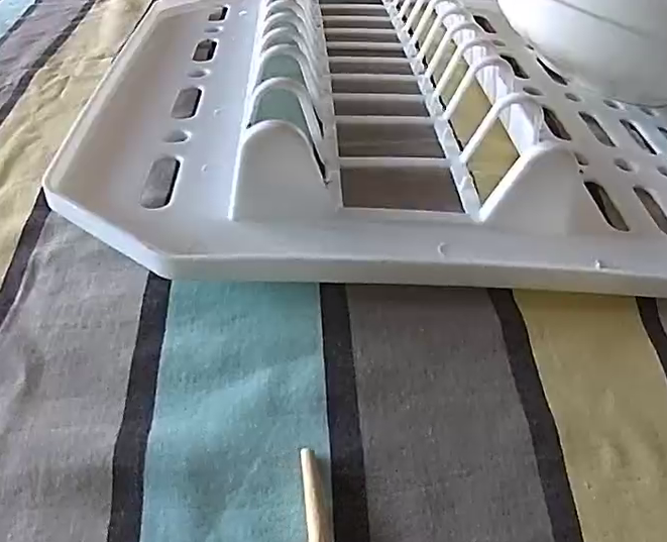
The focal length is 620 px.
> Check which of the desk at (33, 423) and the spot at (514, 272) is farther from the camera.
The spot at (514, 272)
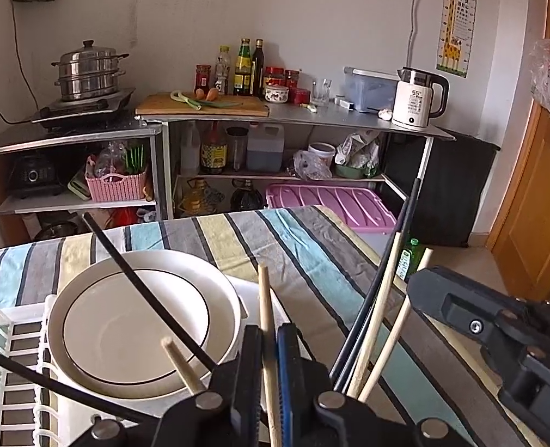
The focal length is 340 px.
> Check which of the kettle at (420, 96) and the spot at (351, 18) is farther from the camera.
The spot at (351, 18)
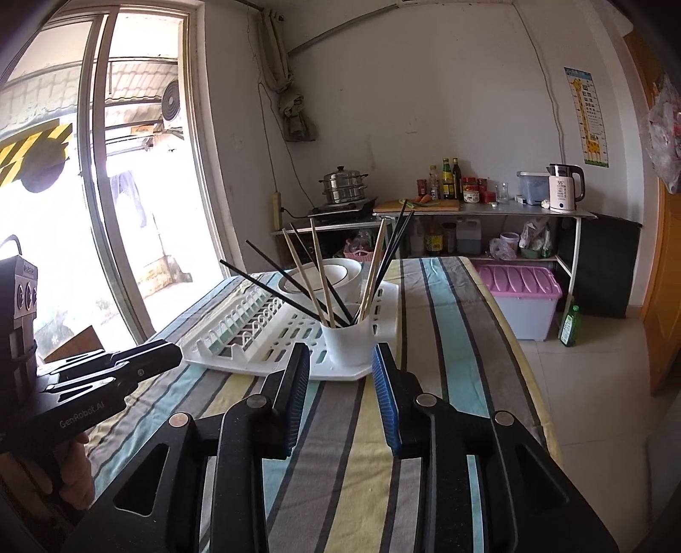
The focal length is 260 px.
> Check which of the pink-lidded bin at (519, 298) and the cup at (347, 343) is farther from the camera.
The pink-lidded bin
